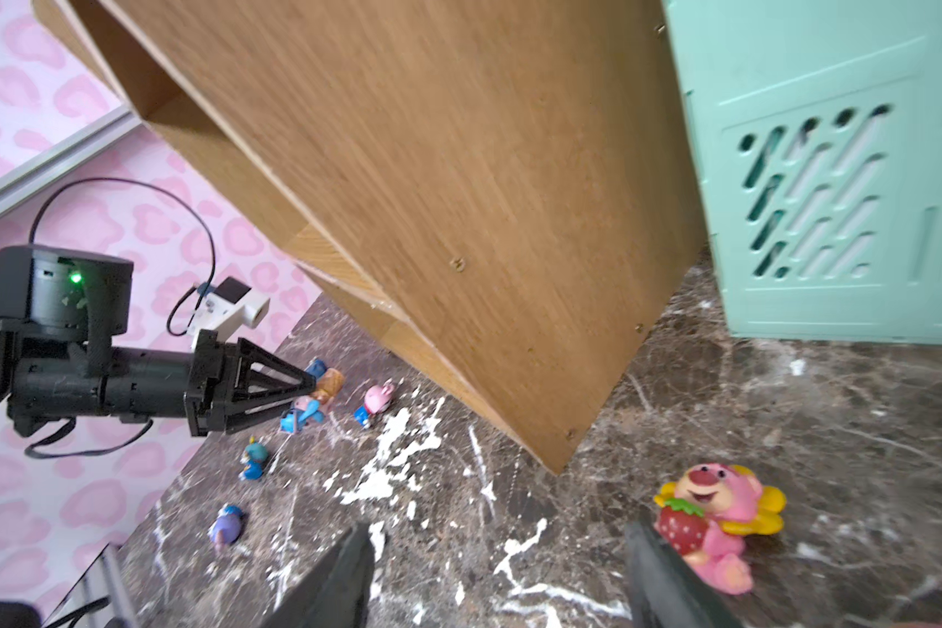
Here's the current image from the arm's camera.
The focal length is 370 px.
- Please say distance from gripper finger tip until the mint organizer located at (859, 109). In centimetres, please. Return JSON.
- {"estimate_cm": 19.7}
